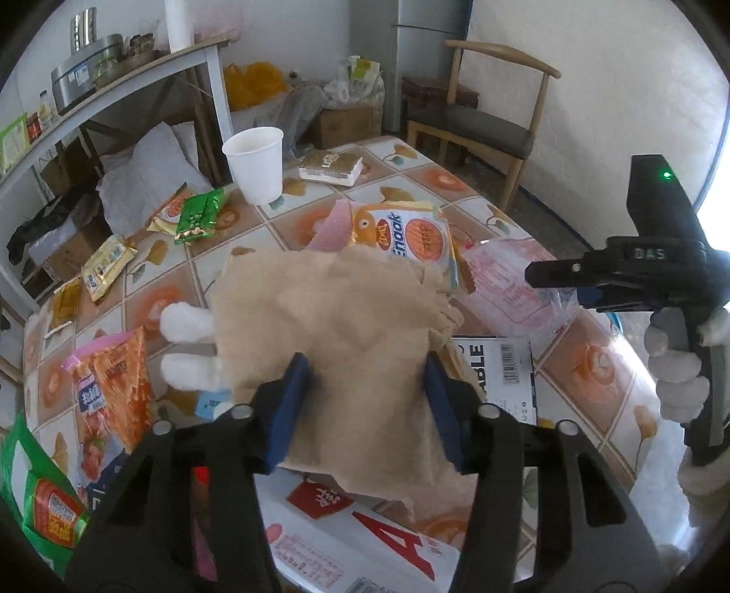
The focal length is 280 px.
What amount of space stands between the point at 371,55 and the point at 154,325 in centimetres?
190.8

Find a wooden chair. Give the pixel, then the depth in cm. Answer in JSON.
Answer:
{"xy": [484, 119], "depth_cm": 80.3}

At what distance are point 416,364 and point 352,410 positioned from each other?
0.106 feet

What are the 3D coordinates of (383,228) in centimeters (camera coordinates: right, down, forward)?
(1.3, -5.0, 22.3)

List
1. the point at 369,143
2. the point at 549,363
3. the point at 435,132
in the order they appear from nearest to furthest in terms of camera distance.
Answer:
the point at 549,363, the point at 369,143, the point at 435,132

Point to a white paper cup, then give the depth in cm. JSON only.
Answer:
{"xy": [256, 164], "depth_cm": 27.8}

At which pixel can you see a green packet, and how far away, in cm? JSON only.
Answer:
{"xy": [201, 215], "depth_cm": 27.0}

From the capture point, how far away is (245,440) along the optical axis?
0.208 ft

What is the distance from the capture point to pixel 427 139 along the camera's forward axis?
1.215 metres

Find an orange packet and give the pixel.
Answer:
(119,388)

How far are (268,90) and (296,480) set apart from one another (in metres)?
1.709

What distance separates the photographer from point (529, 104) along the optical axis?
0.977 m

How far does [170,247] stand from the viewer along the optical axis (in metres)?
0.285

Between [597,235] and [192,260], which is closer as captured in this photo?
[192,260]

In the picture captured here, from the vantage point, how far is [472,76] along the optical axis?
46.58 inches

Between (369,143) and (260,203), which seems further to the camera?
(369,143)

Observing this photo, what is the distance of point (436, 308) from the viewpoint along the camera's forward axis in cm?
13.2

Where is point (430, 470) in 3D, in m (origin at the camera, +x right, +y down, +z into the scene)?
(0.026, 0.075, 0.098)

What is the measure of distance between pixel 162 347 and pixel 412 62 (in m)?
1.791

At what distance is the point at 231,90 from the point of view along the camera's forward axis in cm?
108.7

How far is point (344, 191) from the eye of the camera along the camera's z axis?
34.7 cm

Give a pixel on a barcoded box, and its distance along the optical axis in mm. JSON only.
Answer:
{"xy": [502, 374], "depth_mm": 161}

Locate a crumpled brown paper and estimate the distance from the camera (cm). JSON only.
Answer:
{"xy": [347, 319], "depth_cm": 12.7}
